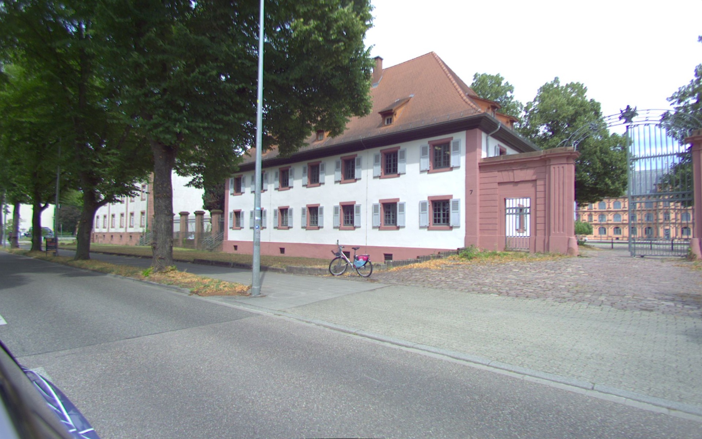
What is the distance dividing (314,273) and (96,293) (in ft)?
20.1

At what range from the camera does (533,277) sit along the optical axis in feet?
34.5

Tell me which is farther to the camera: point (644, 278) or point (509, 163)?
point (509, 163)

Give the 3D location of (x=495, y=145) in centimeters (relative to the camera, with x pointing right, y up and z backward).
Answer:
(803, 378, -1954)

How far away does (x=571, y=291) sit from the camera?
27.3 feet

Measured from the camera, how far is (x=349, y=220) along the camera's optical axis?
2332cm

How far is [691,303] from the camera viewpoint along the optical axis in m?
6.94

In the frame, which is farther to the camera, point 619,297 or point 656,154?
point 656,154

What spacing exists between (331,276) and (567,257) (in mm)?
9530

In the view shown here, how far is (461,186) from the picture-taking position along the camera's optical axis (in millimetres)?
18224

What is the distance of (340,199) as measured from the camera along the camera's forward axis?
23.6m

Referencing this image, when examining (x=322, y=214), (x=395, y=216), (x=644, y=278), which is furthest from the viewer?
(x=322, y=214)

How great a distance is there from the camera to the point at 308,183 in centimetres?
2575

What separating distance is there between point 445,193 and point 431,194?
0.76 metres

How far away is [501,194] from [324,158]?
1194 cm

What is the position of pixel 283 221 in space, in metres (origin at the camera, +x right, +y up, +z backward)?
(-4.75, -0.20, -27.96)

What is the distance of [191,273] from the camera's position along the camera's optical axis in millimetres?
13191

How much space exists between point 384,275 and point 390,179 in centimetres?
1048

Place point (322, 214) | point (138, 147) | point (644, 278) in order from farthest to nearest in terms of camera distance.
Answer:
point (322, 214)
point (138, 147)
point (644, 278)

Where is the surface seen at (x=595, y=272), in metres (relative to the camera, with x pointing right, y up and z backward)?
(7.34, -1.56, -10.71)

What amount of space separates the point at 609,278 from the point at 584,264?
3.13 metres

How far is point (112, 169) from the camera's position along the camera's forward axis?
60.9 feet

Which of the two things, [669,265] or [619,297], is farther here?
[669,265]
